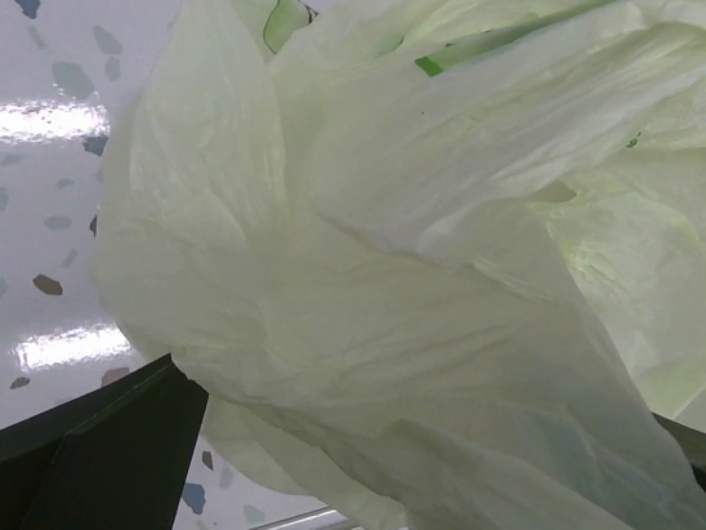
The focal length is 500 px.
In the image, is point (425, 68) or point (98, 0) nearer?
point (425, 68)

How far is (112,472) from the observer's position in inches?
3.63

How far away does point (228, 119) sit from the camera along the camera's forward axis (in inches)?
8.27

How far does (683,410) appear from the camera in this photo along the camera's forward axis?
0.237m

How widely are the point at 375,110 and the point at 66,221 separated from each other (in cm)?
16.5

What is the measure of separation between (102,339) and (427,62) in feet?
0.702

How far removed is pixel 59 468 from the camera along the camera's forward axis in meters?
0.078

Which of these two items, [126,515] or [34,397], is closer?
[126,515]

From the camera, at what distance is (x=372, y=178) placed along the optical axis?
214 mm

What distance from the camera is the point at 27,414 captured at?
26.3cm

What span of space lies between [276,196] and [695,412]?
0.225 meters

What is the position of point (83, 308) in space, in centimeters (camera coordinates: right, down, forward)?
(-13.9, 2.3, 26.6)

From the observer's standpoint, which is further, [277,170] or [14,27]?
[14,27]

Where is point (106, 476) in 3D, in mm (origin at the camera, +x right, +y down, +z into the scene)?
(-44, 37, 91)

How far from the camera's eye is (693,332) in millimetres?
245

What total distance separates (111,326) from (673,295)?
0.970 feet

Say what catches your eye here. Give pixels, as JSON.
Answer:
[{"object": "bag", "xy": [452, 213]}]

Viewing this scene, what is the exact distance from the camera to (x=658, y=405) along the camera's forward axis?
0.785 feet
